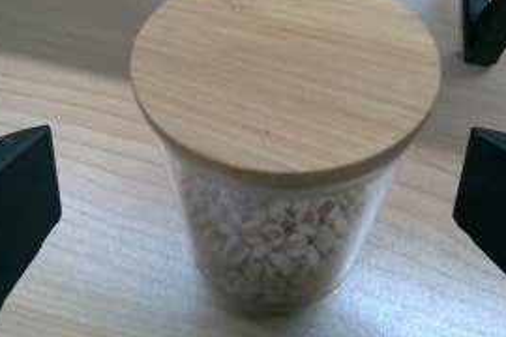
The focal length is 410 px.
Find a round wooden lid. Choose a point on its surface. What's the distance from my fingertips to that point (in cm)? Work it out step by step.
Where the fingertips would meet: pixel (251, 140), depth ≈ 11.2 cm
Round wooden lid: pixel (287, 60), depth ≈ 10.6 cm
Ahead = object depth − fingertip depth = 10.6 − 11.2 = -0.6 cm
Right of the fingertips ≈ 0.9 cm
Down from the fingertips ≈ -2.1 cm
Distance = √(ahead² + right² + down²) = √((-0.6)² + 0.9² + (-2.1)²) = 2.4 cm
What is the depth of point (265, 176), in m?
0.088
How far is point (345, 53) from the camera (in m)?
0.107
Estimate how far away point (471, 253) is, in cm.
16.2
